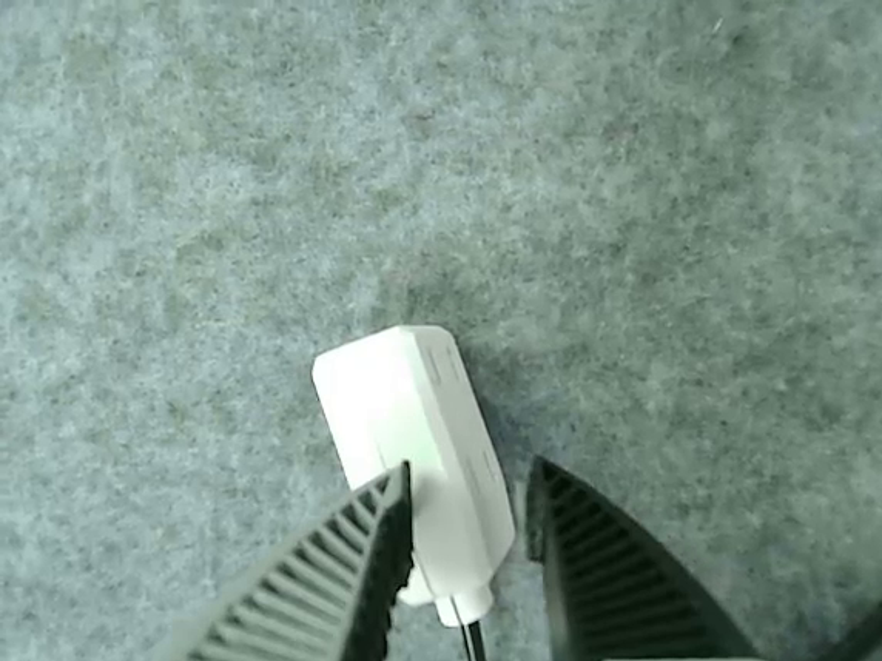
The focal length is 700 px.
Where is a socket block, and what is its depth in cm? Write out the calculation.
Location: (412, 447)
Edges: (374, 335), (476, 619)
Size in pixels = √((476 - 374)² + (619 - 335)²) = 302 px
Physical size ≈ 5.9 cm
Depth = focal length · physical size / size in pixels = 700 · 5.9 / 302 = 13.7 cm
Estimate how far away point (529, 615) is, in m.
0.148
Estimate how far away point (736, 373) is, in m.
0.146
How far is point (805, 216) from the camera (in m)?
0.146
